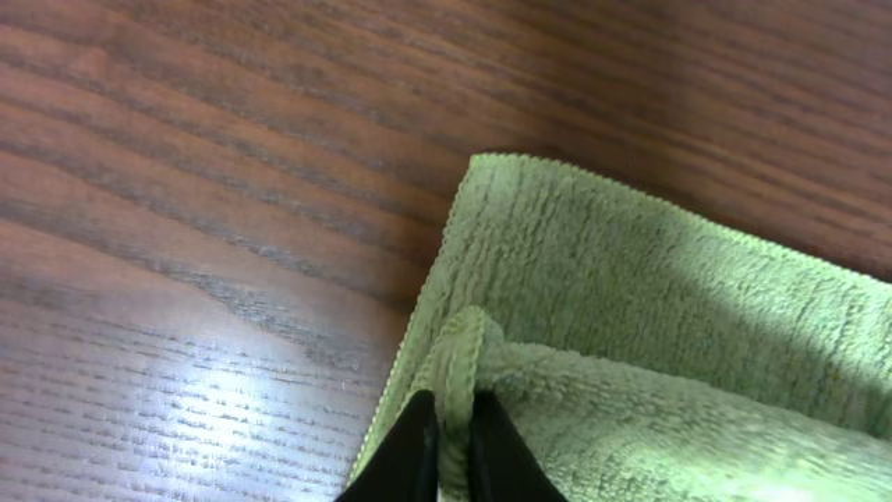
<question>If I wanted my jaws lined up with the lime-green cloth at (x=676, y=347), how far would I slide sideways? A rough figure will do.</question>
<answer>3 inches to the right</answer>
